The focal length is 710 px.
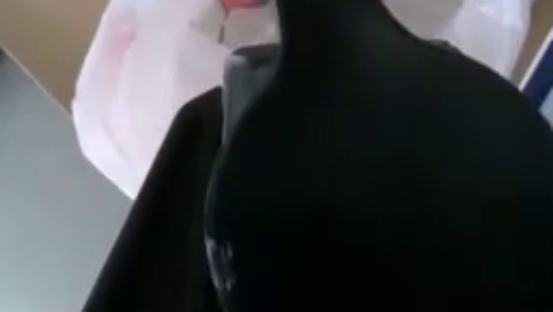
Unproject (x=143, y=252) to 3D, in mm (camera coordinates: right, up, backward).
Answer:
(-17, -12, -91)

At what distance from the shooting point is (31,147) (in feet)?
5.486

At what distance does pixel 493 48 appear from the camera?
0.353m

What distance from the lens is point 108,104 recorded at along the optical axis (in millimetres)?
387

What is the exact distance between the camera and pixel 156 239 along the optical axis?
0.304 feet

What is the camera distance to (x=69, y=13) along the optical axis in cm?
62.8

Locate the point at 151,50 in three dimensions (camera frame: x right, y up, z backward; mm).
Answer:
(-72, 60, -402)

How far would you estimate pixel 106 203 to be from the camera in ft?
4.911

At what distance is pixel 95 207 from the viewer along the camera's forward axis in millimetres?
1503

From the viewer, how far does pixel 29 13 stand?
2.170ft

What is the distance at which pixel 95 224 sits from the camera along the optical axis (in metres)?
1.486
